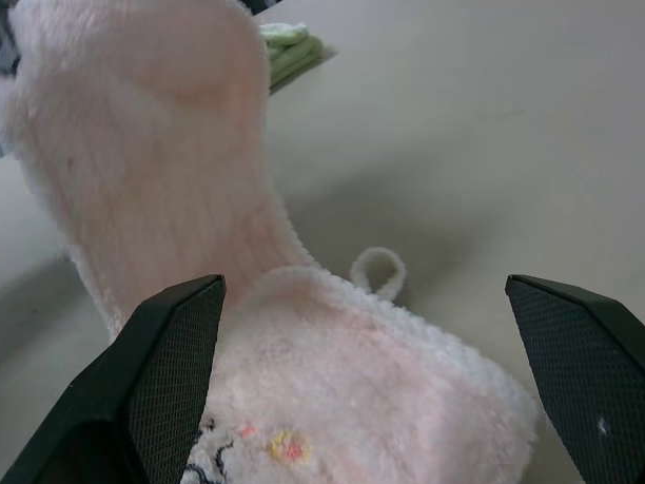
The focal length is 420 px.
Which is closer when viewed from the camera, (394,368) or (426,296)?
(394,368)

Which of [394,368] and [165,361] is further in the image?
[394,368]

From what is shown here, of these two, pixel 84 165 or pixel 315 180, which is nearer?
pixel 84 165

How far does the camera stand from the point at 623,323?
2.72 inches

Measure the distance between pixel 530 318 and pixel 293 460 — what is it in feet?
0.312

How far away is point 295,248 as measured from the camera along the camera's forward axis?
219mm

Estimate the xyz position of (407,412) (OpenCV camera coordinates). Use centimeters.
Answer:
(2.9, 5.9, 14.2)

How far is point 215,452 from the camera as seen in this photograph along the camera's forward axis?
0.150 metres

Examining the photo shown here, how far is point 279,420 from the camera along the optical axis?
15.4 centimetres

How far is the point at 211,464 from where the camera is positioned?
0.148 m

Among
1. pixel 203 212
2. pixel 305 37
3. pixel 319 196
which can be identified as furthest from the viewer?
pixel 305 37

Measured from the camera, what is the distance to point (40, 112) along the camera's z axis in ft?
0.458

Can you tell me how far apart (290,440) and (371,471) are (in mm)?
31

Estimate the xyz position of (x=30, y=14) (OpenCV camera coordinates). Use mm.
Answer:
(-97, -76, 137)

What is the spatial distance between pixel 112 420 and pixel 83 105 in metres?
0.133

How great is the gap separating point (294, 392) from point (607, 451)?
0.375ft

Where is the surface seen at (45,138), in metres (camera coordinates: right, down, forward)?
(-0.095, -0.036, 0.142)

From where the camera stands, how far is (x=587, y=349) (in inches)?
2.83

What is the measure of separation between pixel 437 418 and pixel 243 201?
0.422 ft

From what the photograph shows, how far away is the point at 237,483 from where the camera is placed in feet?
0.463

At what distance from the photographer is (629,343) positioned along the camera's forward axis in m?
0.064

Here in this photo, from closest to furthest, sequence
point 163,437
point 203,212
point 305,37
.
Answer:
point 163,437, point 203,212, point 305,37

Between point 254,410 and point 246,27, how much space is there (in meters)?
0.157
